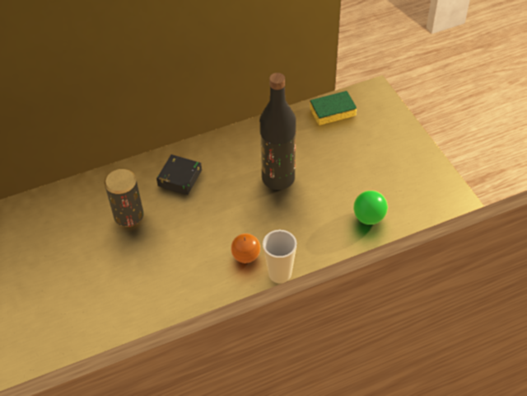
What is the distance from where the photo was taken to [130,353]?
962mm

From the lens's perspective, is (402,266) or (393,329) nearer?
(402,266)

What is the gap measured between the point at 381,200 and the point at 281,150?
0.770ft

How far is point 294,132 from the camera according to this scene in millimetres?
1673

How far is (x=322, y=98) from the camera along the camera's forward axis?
1.92 meters

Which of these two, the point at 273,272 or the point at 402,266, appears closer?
the point at 402,266

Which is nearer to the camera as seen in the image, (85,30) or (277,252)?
(277,252)

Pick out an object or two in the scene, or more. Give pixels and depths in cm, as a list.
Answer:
- box [179,174]: 178.4 cm
- sponge [333,107]: 190.2 cm

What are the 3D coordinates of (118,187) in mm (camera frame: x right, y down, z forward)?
(-298, -21, 1642)

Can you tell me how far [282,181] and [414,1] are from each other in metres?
1.81

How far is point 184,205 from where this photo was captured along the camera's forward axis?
1764mm

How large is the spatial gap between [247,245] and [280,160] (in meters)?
0.21

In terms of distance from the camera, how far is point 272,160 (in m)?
1.71

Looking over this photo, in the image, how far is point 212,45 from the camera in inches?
81.06

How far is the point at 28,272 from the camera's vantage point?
1.66 meters

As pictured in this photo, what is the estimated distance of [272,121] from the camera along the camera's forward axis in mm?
1632

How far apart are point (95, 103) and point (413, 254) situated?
120.3 cm

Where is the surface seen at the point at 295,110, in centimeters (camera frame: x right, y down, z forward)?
(7.7, -21.3, 194.1)
